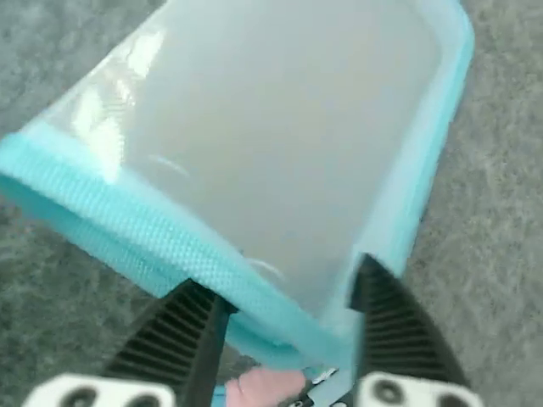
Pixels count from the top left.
1. Is point (516, 105) further away from the camera than point (369, 358)?
A. No
B. Yes
B. Yes
2. I want to know how far point (348, 214) is from the camera.
A. 8.4 centimeters
B. 30.1 centimeters
C. 15.9 centimeters
C. 15.9 centimeters
3. please estimate depth for point (97, 59)
A. 17.7 centimeters
B. 33.8 centimeters
A. 17.7 centimeters
4. How far from point (300, 179) is point (348, 214)?
A. 2.5 centimeters
B. 1.3 centimeters
A. 2.5 centimeters
5. I want to know how far point (97, 59) is from point (168, 343).
A. 1.6 centimeters
B. 3.3 centimeters
C. 7.0 centimeters
D. 14.7 centimeters
D. 14.7 centimeters
